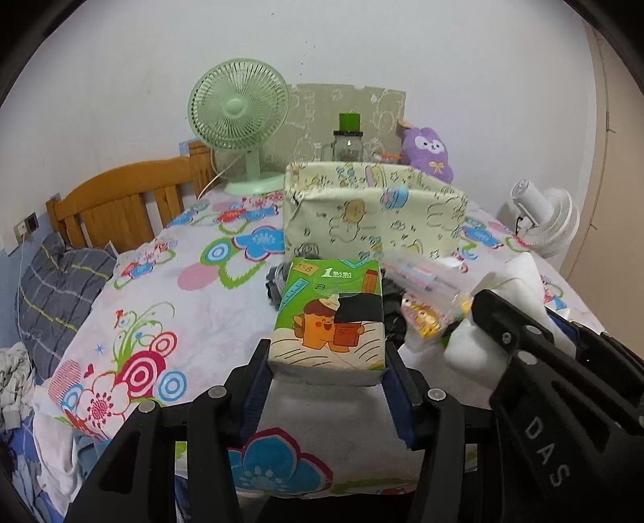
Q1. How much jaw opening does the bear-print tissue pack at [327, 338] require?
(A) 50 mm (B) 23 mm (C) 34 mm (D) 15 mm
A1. A

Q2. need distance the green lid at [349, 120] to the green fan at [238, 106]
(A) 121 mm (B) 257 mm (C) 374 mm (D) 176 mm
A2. B

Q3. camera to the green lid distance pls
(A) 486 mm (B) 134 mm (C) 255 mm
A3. A

